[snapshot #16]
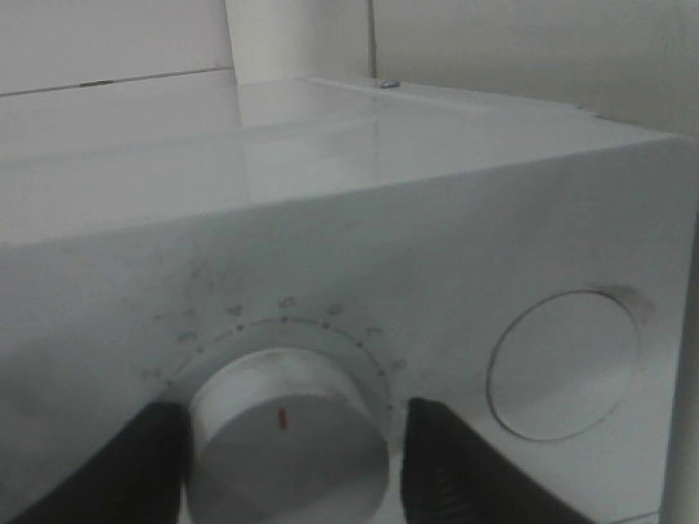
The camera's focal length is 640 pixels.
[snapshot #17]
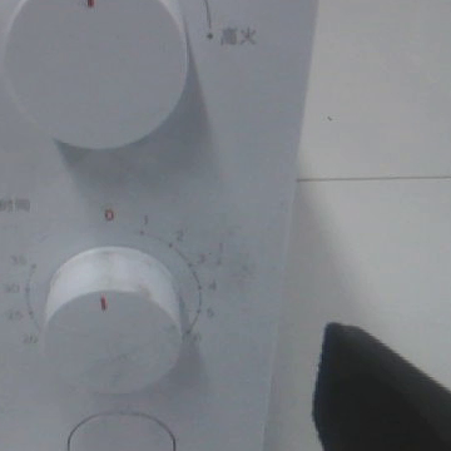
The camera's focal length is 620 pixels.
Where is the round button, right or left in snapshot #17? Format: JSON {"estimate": "left"}
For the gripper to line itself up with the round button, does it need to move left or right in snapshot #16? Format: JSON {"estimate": "right"}
